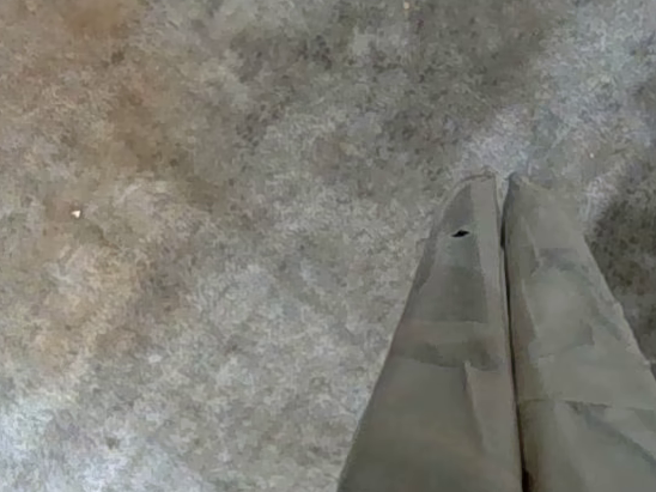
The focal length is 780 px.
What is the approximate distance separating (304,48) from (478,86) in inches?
4.09

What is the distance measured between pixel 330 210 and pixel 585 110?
0.165 meters

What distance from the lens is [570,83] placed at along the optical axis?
1.442 ft

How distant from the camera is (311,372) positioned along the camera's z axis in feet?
1.695

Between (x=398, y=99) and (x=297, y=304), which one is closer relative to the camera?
(x=398, y=99)

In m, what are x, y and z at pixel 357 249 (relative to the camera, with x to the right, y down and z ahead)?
(0.020, 0.002, 0.488)

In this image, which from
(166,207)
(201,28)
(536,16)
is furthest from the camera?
(166,207)

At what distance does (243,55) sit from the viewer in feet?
1.517

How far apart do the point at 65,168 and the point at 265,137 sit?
0.415ft

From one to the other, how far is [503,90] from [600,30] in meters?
0.065

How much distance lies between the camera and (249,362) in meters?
0.520

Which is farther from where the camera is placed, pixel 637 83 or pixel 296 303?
pixel 296 303

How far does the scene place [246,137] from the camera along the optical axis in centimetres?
47.7

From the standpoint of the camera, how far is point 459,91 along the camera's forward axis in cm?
45.0

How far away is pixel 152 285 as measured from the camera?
0.514 m

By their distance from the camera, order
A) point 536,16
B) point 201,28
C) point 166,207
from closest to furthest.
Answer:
point 536,16, point 201,28, point 166,207

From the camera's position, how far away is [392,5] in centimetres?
44.2

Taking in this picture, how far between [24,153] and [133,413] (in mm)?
184

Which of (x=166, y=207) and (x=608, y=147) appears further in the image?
(x=166, y=207)

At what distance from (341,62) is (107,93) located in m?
0.142

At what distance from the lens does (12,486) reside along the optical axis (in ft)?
1.882

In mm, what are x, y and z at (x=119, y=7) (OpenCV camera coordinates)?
(-119, -138, 465)

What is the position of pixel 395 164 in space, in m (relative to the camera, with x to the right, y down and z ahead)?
(0.042, -0.049, 0.469)
